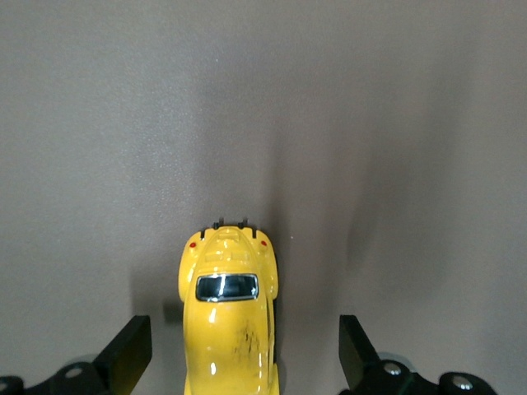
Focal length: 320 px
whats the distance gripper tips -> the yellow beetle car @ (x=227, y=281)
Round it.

4cm

